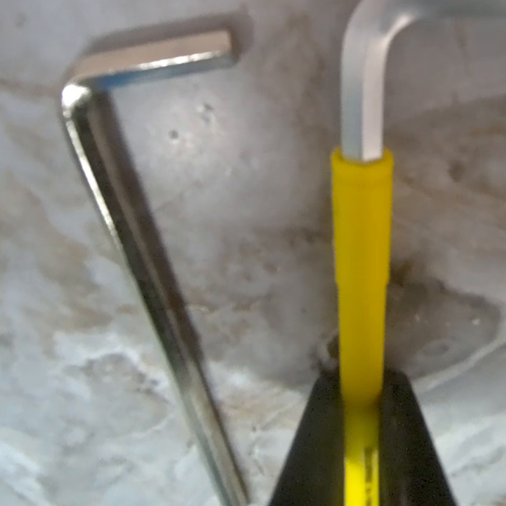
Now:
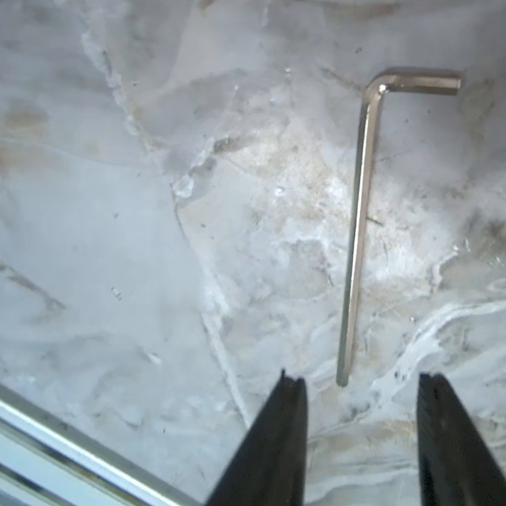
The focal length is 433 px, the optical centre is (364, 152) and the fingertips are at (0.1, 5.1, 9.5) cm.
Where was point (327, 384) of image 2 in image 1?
out of view
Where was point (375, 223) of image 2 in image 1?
[197, 309]
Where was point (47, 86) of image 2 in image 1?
out of view
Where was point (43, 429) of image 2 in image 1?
out of view
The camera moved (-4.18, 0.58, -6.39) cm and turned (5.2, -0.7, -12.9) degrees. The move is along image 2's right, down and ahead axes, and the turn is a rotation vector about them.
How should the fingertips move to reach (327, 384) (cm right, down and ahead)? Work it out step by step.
Same point in image 1: out of view, so can't triangulate
Depth by eye: about 17.3 cm
Right of the camera: about -1.5 cm
Down from the camera: about 8.7 cm
From the fingertips = (right, down, depth) - fingertips = (-1.5, 8.7, 17.3) - (0.1, 5.1, 9.5) = (-1.6, 3.6, 7.8) cm
Between the fingers? no
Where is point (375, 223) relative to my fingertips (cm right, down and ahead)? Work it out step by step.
Same point in image 1: (197, 309)
Lens distortion: small
With the camera's turn undone = (197, 309) rotated by (-5.2, 0.7, 12.9) degrees = (161, 311)
Disparity in x = 161 - 375 = -214 px
Pixels from centre = 161 - 364 = -203 px
Depth = (focal length * move right - pixels from centre * move ahead) / disparity = (433 * (-4.18) - (-203) * (-6.39)) / (-214) = (-1809.94 - 1297.17) / (-214) = -3107.11 / (-214) = 14.5 cm
Right of the camera: about 0.4 cm
Down from the camera: about 2.2 cm
From the fingertips = (right, down, depth) - fingertips = (0.4, 2.2, 14.5) - (0.1, 5.1, 9.5) = (0.3, -2.9, 5.0) cm
Between the fingers? no
